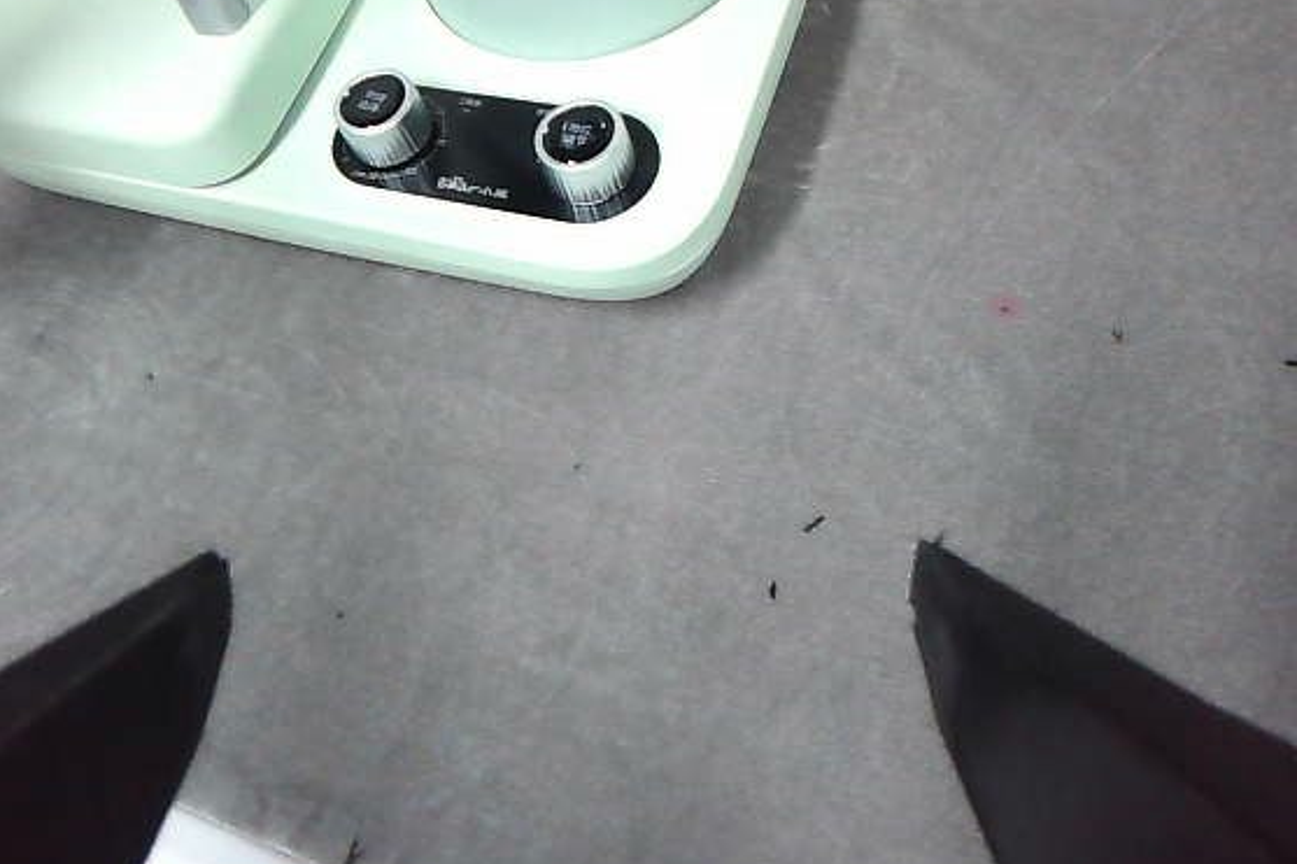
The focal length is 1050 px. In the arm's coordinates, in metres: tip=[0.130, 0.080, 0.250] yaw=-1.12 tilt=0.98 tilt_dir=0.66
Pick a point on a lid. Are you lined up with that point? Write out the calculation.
Lid: pixel (145, 38)
Where the gripper would land, going straight down: (800, 847)
Offset right in the image ≈ -0.216 m
Offset up in the image ≈ 0.286 m
Image right, in the arm's axes = (cos(yaw), sin(yaw)) = (cos(-1.12), sin(-1.12)) = (0.436, -0.900)
Image up, in the arm's axes = (-sin(yaw), cos(yaw)) = (0.900, 0.436)
Move = offset right × image right + offset up × image up = -0.216 × (0.436, -0.900) + 0.286 × (0.900, 0.436) = (0.163, 0.319) m
Goal = tip + move = (0.130, 0.080) + (0.163, 0.319) = (0.293, 0.399) m
Length of the move = √(0.163² + 0.319²) = 0.358 m
Lined up (within 0.02 m)? 0.358 ≥ 0.02, so no
